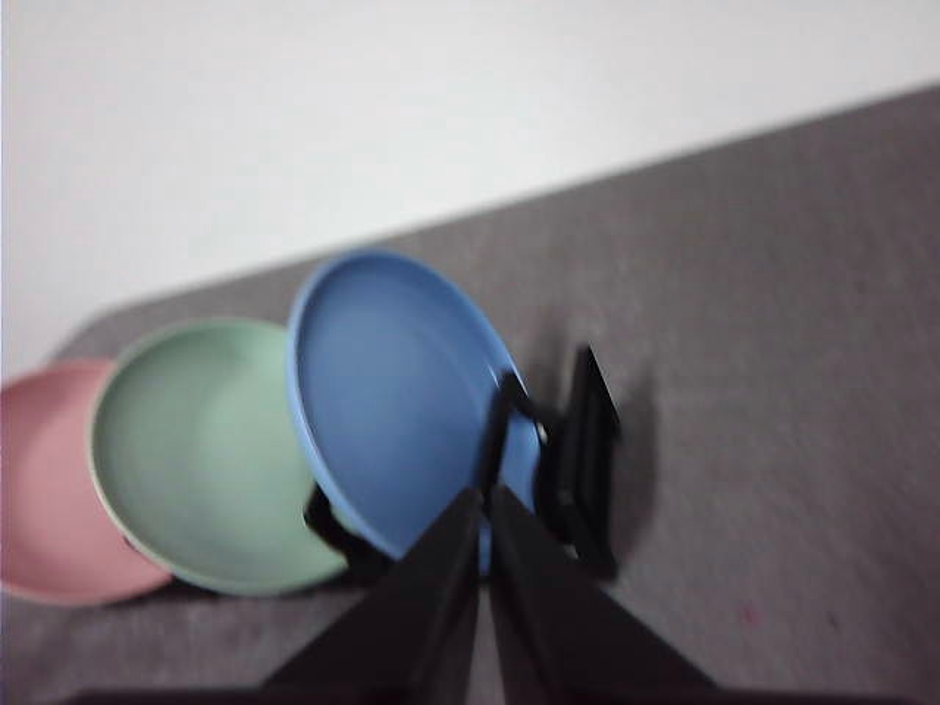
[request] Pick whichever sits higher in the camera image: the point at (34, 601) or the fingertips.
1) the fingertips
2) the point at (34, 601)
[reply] 1)
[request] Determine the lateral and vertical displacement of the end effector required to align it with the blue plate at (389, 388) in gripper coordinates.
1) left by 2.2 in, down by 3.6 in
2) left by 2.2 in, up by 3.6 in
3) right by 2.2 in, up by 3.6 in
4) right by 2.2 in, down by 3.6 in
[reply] 1)
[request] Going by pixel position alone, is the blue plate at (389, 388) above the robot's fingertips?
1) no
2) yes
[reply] 2)
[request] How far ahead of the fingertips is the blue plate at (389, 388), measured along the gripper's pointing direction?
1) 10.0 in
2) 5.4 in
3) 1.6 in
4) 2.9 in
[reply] 1)
